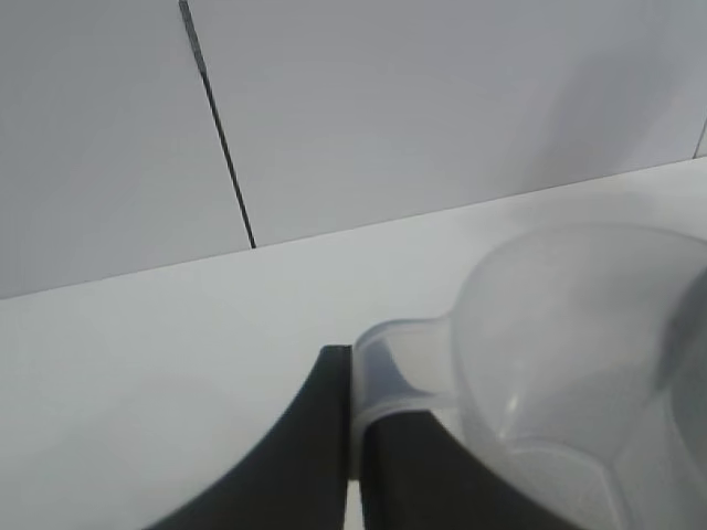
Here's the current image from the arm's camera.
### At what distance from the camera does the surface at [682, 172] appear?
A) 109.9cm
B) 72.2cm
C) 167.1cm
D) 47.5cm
D)

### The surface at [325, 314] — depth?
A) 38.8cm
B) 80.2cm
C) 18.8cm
A)

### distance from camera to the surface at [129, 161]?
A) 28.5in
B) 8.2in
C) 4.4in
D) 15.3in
D)

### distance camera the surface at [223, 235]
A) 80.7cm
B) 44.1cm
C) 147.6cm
B)

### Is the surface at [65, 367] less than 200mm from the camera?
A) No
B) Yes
A)

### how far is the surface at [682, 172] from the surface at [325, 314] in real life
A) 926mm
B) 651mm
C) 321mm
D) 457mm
C)

